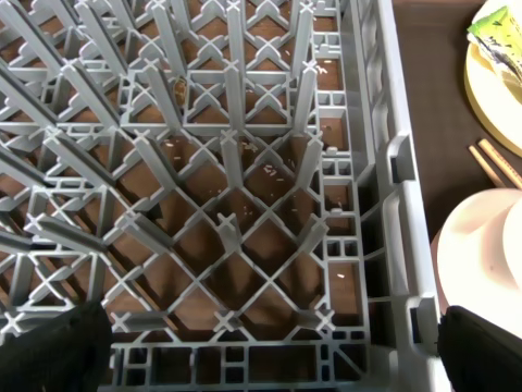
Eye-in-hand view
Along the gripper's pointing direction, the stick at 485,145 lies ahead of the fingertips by 9.2 inches.
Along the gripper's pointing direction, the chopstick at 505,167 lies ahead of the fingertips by 8.6 inches.
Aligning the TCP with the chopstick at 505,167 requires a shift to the right.
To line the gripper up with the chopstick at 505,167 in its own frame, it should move 8.0 inches to the right and 1.6 inches down.
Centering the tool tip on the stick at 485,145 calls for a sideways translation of 7.5 inches to the right.
